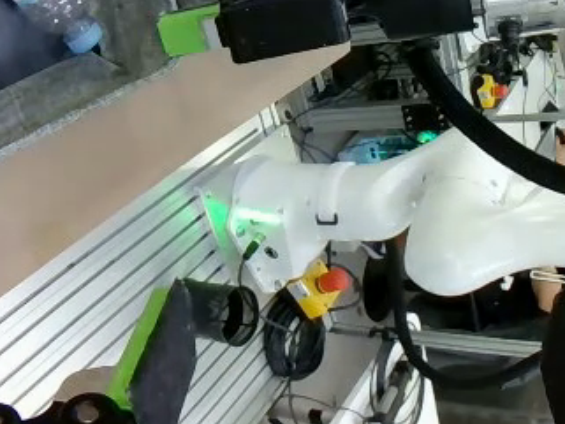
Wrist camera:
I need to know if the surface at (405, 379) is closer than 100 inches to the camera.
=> Yes.
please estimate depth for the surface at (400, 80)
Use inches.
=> 94.5
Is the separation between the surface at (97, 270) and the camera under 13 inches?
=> No.
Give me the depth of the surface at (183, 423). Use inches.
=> 35.8
